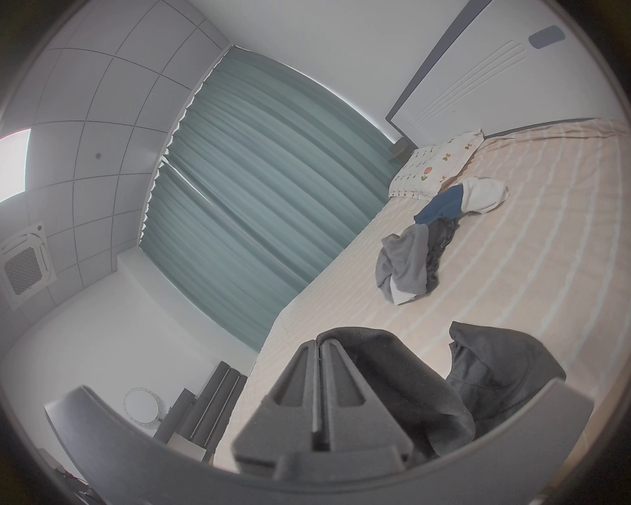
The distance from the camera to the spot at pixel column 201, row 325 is 2.19 meters.
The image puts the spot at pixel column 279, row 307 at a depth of 2.10 meters.
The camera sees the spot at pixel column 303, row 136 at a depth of 1.43 meters.
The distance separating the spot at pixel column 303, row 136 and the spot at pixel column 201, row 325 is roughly 2.86 meters.
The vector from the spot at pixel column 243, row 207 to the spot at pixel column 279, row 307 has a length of 1.28 meters.
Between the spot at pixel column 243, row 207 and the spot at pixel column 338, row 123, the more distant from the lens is the spot at pixel column 243, row 207.
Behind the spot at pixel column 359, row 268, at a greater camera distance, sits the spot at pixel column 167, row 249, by 1.18 meters.
